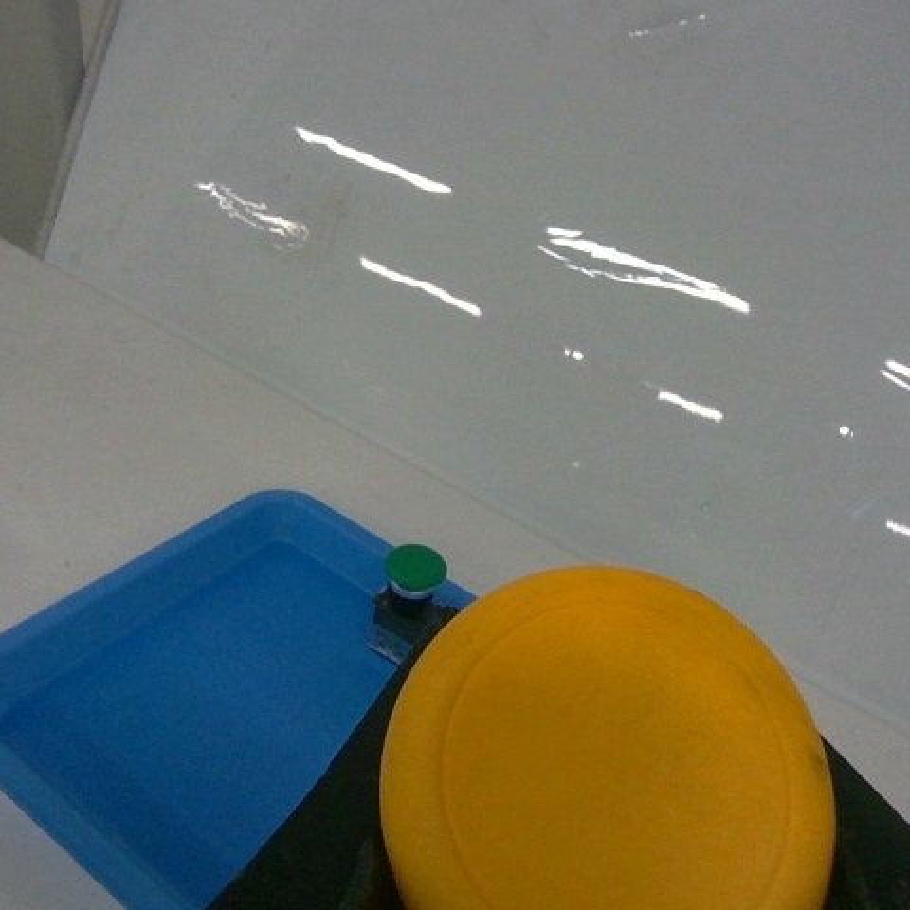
Input: If the camera panned left, would the tray at (158, 715)'s distance from the centre of the view grow?
Output: no
Input: Suppose the green-capped button at (416, 569) leans over sideways onto the yellow button at (601, 744). Which side of the green-capped button at (416, 569) should be propped, right or left, camera's view?
Output: right
Input: With focus locked on the green-capped button at (416, 569), does the yellow button at (601, 744) sit behind the focus or in front of the focus?
Output: in front of the focus
Input: If a detector's box slid from the green-capped button at (416, 569) onto the yellow button at (601, 744) by mistake, did it slide right or left?
Output: right
Input: Would the green-capped button at (416, 569) need a longer hook than the yellow button at (601, 744) to pull it in to the camera?
Output: yes
